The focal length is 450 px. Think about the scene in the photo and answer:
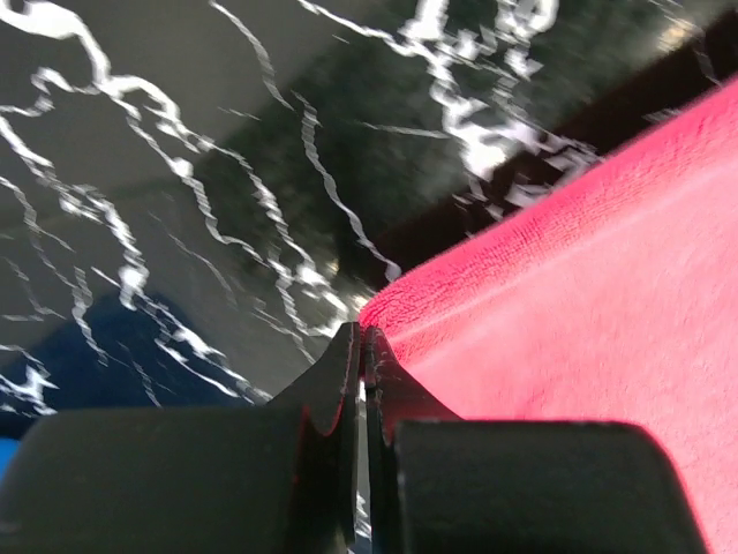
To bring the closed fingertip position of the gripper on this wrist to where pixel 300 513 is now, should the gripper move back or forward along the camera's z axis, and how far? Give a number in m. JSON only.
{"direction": "back", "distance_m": 0.108}

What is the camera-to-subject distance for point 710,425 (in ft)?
0.664

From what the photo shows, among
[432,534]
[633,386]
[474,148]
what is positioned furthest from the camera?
[633,386]

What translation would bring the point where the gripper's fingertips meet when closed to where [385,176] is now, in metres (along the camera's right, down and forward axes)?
(0.008, -0.062, 0.033)

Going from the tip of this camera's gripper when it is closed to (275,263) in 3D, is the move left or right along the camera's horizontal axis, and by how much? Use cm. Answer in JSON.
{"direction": "left", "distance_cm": 4.0}

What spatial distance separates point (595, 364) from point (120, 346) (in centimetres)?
21.9

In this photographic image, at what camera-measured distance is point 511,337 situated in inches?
7.47

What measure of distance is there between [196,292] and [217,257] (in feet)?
0.066

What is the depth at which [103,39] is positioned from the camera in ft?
0.562

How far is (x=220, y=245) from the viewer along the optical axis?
0.641ft

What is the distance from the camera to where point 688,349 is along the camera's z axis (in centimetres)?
19.2

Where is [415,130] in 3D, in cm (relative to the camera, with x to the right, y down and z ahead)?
(1.8, -5.9, 17.6)

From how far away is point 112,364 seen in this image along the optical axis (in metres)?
0.217

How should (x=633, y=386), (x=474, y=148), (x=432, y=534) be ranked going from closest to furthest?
(x=432, y=534) → (x=474, y=148) → (x=633, y=386)

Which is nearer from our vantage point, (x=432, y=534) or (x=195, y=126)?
(x=432, y=534)

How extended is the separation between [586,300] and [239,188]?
15.1 centimetres

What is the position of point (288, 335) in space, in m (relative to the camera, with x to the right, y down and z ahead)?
(-0.038, 0.025, 0.207)

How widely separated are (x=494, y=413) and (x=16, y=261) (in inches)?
8.99

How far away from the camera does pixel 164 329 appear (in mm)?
210

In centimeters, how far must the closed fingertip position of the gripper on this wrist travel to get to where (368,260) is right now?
5.3

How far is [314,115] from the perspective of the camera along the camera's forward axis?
176mm

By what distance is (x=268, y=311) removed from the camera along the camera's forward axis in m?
0.204

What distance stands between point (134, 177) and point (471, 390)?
0.172 meters

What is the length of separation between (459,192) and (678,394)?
0.439ft

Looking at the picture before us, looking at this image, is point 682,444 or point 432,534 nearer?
point 432,534

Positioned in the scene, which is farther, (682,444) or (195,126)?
(682,444)

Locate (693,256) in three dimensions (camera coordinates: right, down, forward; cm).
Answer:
(13.1, -1.0, 18.0)
